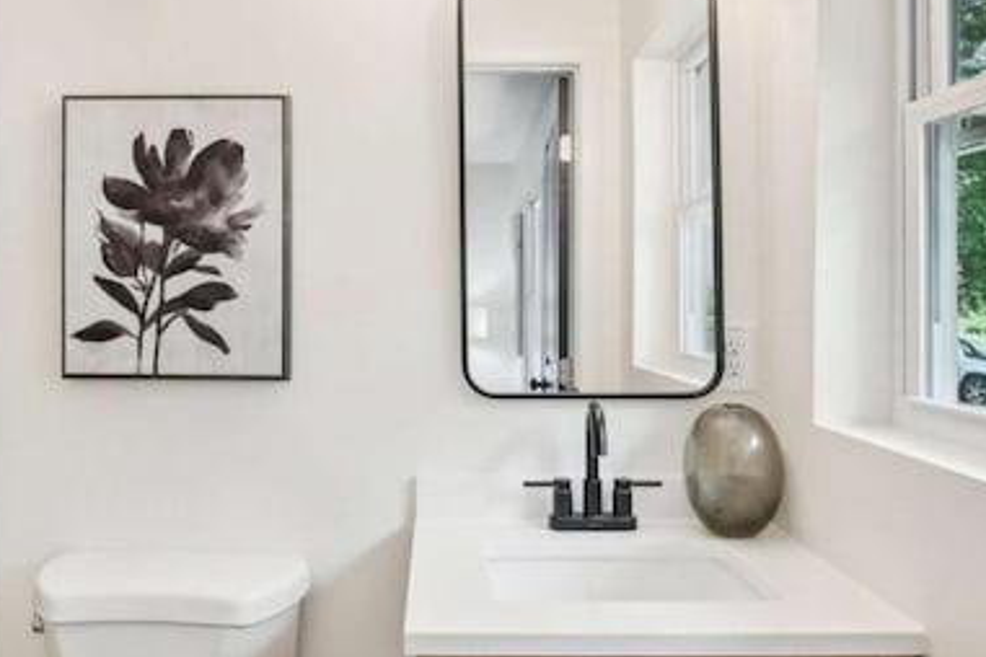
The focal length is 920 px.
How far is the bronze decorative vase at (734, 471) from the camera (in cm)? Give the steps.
Edges: (733, 402), (733, 538)
Real size ≈ 22.8 cm
Apparent size = 538 − 402 = 136 px
Distance from the camera = focal length × real size ÷ apparent size = 920 × 22.8 ÷ 136 = 154.2 cm
